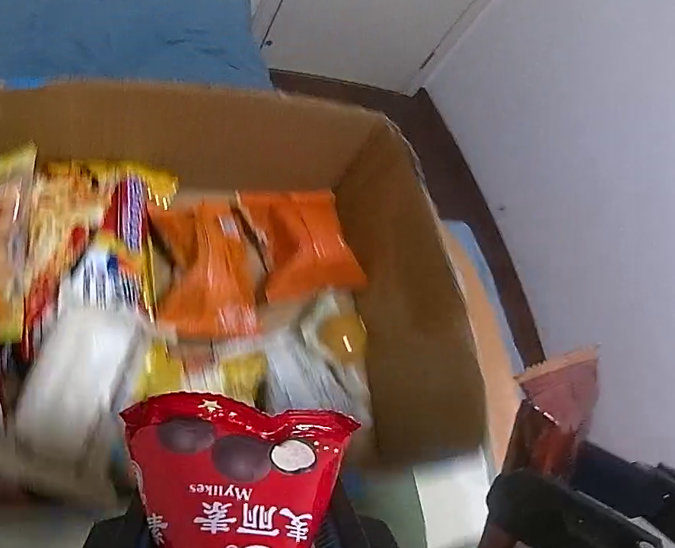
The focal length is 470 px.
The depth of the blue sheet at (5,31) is 76.8 centimetres.
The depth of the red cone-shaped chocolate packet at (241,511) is 8.4 centimetres.
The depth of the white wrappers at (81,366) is 20.5 centimetres.
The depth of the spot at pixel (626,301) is 141.2 centimetres.
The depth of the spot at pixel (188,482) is 8.7 centimetres.
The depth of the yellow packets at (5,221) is 23.6 centimetres.
